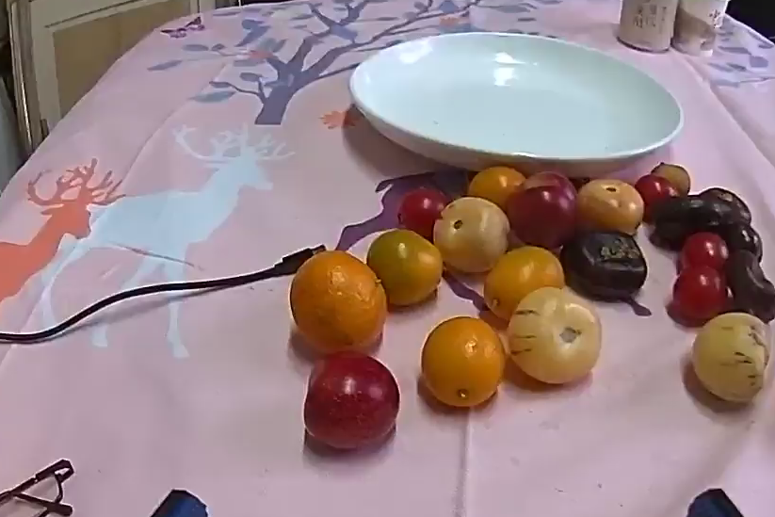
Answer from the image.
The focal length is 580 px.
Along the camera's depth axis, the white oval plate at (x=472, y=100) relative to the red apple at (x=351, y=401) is farther.
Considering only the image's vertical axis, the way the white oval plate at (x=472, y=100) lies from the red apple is up.
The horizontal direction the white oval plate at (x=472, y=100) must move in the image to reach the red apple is left.
